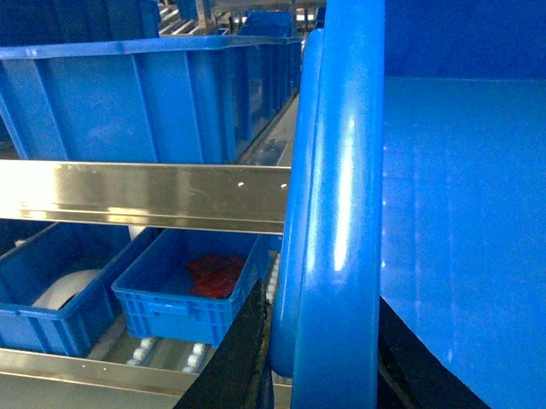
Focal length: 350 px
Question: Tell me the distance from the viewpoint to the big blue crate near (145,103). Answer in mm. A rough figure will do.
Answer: I'd say 422 mm.

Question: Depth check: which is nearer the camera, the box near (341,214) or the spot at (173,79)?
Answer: It's the box near (341,214).

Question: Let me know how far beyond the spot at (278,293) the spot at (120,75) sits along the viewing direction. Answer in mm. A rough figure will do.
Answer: 332 mm.

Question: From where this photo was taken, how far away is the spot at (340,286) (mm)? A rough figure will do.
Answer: I'd estimate 70 mm.

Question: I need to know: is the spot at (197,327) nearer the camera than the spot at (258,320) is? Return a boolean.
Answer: false

